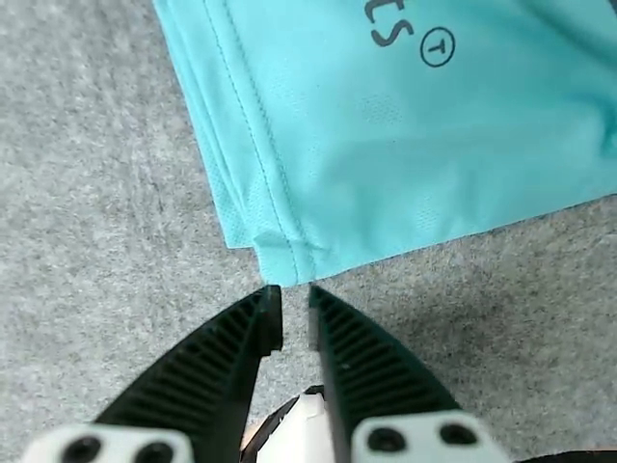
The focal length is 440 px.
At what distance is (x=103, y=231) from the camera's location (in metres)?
0.18

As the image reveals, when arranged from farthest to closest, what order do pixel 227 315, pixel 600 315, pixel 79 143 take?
pixel 600 315, pixel 79 143, pixel 227 315

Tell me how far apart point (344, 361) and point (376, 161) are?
8.6 cm

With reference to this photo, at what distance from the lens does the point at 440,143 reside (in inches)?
6.19

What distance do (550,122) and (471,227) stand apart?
1.80 inches

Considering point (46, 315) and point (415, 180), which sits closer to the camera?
point (415, 180)

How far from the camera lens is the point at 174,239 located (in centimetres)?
17.7

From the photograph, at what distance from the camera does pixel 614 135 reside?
0.514 ft

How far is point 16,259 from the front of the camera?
0.18 meters

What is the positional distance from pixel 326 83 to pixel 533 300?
12.5 centimetres

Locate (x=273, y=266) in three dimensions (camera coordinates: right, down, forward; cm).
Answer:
(-1.0, 1.6, 17.7)

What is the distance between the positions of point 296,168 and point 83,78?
0.263 feet

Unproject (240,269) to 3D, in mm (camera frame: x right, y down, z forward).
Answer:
(-24, 18, 182)

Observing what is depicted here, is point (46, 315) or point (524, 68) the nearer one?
point (524, 68)

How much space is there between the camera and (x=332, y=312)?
0.12 meters

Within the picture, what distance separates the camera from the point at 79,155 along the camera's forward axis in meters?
0.16

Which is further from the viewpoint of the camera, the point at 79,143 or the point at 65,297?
the point at 65,297

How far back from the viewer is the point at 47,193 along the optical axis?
0.559ft

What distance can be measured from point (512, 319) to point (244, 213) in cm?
12.4

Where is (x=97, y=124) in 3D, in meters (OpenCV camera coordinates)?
(-0.072, -0.037, 0.159)

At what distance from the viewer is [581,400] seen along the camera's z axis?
0.679 ft

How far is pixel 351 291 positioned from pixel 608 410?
0.14 meters

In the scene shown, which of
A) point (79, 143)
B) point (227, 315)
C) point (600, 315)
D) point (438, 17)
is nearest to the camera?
point (227, 315)
